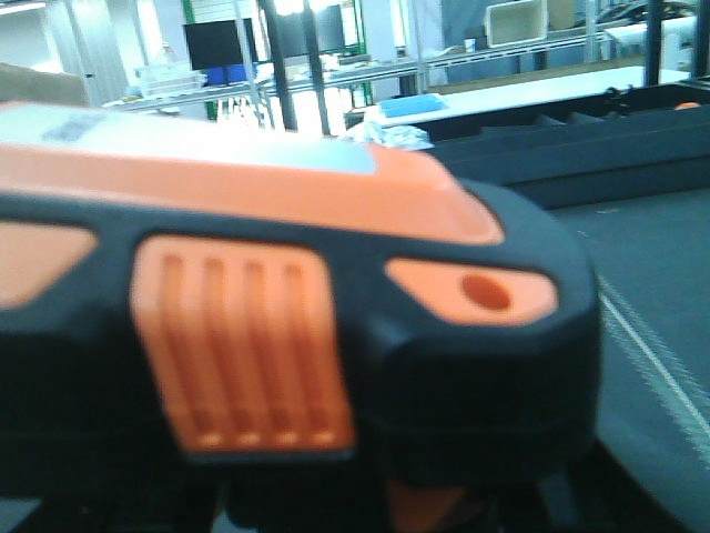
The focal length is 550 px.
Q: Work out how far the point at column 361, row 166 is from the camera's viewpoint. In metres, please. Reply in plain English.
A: About 0.079 metres.
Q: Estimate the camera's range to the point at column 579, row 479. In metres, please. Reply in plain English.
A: About 0.091 metres.
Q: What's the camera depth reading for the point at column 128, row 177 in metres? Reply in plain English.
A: Its depth is about 0.067 metres.
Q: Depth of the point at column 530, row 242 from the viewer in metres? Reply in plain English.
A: 0.071 metres from the camera.
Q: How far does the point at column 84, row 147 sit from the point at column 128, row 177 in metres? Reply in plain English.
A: About 0.012 metres, straight-line.
